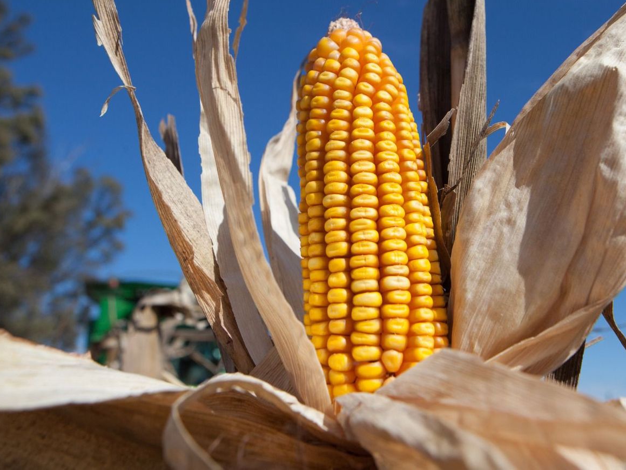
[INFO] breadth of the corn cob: 5.6 cm
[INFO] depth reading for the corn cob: 32.2 cm
